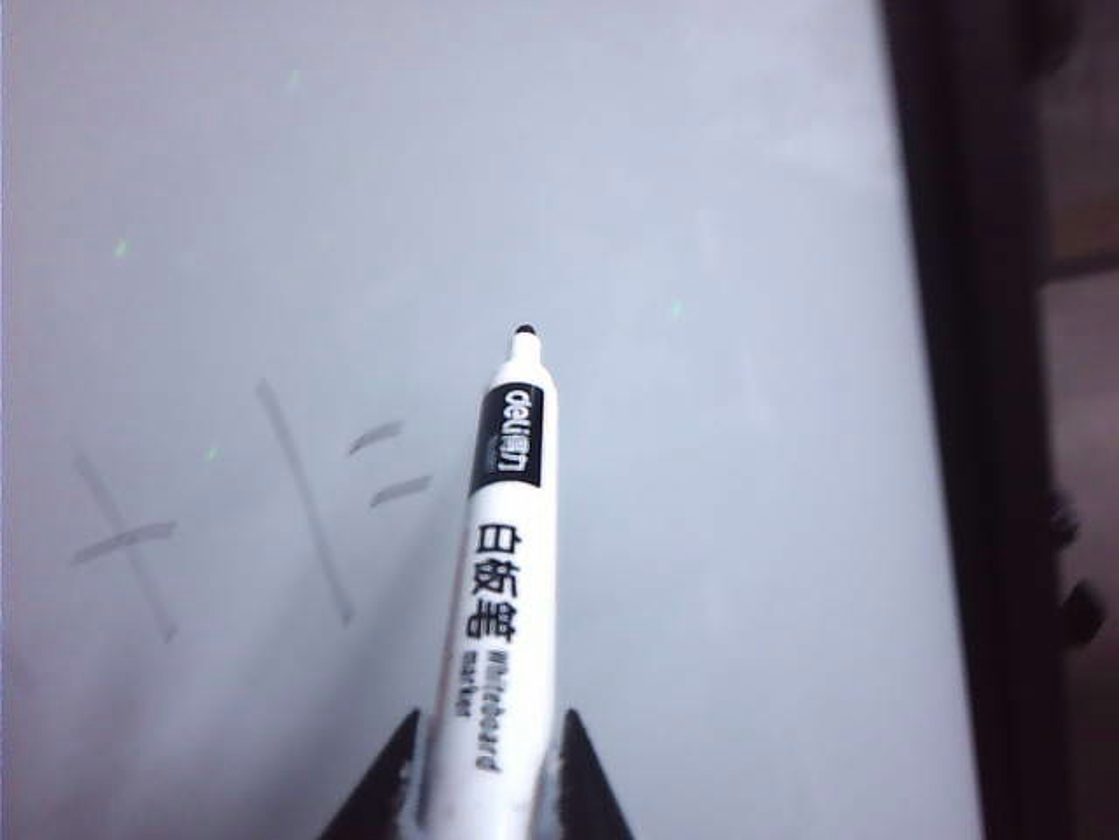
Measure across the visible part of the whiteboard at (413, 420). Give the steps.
Real span ≈ 39.4 cm
Edge pixels: (13, 420), (929, 420)
Span in the image = 929 − 13 = 916 px
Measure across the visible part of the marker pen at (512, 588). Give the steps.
Real span ≈ 1.3 cm
Edge pixels: (461, 580), (556, 595)
Span in the image = √((556 − 461)² + (595 − 580)²) = 96 px
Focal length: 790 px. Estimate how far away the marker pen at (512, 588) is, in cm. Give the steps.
Depth = focal length × real span / span in the image = 790 × 1.3 / 96 = 10.7 cm
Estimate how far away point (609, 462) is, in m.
0.337
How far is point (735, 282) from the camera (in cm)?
30.1
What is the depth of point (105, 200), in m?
0.311
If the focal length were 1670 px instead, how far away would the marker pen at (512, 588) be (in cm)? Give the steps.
Depth = focal length × real span / span in the image = 1670 × 1.3 / 96 = 22.6 cm
